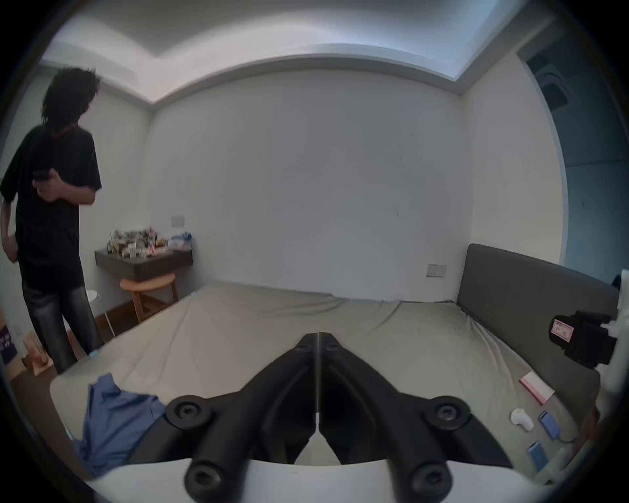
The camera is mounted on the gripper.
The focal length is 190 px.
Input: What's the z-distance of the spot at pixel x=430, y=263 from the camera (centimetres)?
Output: Somewhere near 119.9 centimetres.
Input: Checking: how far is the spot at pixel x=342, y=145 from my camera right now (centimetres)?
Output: Approximately 112.0 centimetres.
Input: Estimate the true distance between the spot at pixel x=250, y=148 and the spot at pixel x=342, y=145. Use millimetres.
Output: Just about 670 millimetres.
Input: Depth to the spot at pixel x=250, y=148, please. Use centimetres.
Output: I'd estimate 119.4 centimetres.
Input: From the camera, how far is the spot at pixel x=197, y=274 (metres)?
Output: 1.481 metres from the camera.
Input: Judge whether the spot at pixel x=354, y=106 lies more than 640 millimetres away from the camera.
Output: yes
